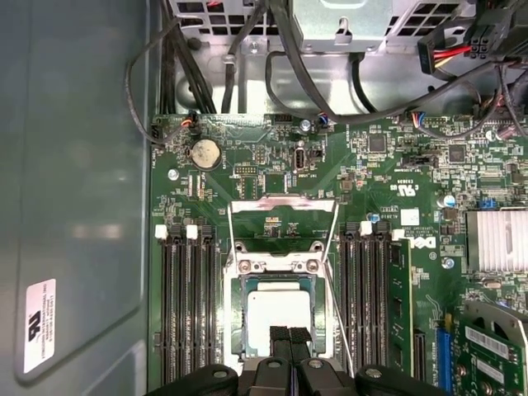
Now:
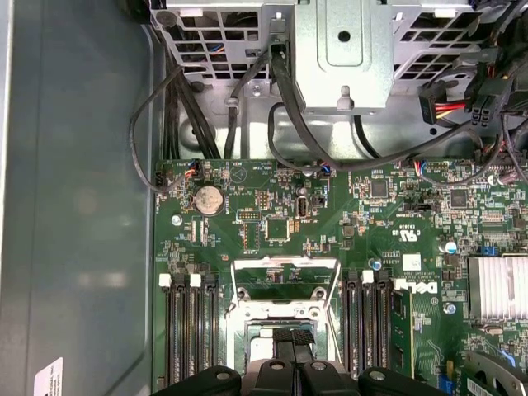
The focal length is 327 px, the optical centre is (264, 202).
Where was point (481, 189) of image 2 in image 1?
[479, 144]
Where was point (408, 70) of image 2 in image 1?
[406, 24]
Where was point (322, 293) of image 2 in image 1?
[319, 247]
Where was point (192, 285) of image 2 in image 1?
[189, 236]
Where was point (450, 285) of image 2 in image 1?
[449, 239]
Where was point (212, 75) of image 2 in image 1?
[209, 30]
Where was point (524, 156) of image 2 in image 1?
[522, 111]
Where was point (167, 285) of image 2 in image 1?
[163, 237]
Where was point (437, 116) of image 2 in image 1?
[436, 65]
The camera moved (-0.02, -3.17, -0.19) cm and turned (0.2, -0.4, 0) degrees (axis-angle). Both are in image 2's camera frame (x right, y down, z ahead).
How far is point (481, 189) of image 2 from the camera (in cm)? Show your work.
Same point in image 1: (479, 144)
Lens distortion: small
Corrected for the turn = (479, 144) rotated by (-0.2, 0.4, 0) degrees = (482, 145)
Parallax in y = 145 - 189 = -44 px
Pixels from centre = 145 - 202 = -57 px
Depth = (focal length * move down - pixels from centre * move ahead) / parallax = (327 * (-3.17) - (-57) * (-0.19)) / (-44) = (-1036.59 - 10.83) / (-44) = -1047.42 / (-44) = 23.8 cm
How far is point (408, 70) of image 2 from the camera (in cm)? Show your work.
Same point in image 1: (406, 24)
Lens distortion: small
Corrected for the turn = (406, 24) rotated by (-0.2, 0.4, 0) degrees = (408, 25)
Parallax in y = 25 - 70 = -45 px
Pixels from centre = 25 - 202 = -177 px
Depth = (focal length * move down - pixels from centre * move ahead) / parallax = (327 * (-3.17) - (-177) * (-0.19)) / (-45) = (-1036.59 - 33.63) / (-45) = -1070.22 / (-45) = 23.8 cm
